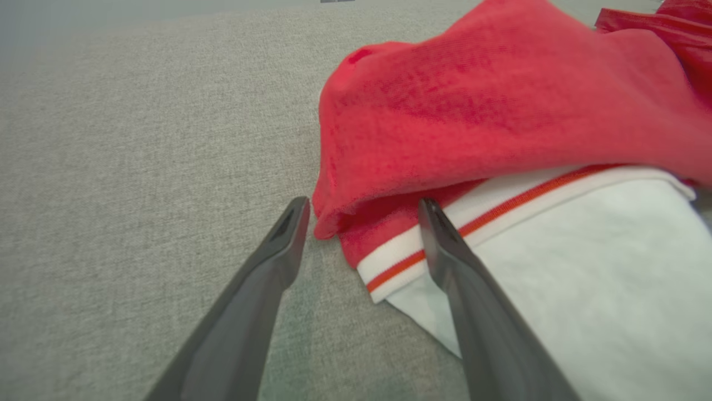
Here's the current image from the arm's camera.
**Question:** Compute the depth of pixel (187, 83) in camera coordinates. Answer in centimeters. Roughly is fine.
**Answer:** Around 18 centimeters

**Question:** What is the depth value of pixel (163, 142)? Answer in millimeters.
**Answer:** Around 147 millimeters

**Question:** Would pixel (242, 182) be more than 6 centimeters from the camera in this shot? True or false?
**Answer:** True

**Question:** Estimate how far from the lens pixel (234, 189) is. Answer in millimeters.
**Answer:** Around 131 millimeters

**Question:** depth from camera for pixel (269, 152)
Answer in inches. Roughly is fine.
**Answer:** Around 6 inches

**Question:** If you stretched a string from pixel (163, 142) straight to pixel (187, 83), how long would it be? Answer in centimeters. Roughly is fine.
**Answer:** Around 6 centimeters

